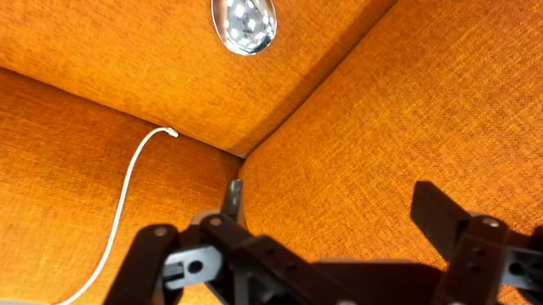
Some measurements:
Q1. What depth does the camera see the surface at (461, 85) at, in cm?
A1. 25 cm.

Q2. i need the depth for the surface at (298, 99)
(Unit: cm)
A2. It's roughly 41 cm from the lens.

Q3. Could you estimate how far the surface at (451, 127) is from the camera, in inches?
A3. Around 10 in.

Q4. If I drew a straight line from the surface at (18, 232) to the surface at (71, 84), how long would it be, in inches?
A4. Around 7 in.

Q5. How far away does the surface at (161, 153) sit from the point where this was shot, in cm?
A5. Estimated at 41 cm.

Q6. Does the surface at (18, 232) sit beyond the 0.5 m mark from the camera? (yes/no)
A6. No.

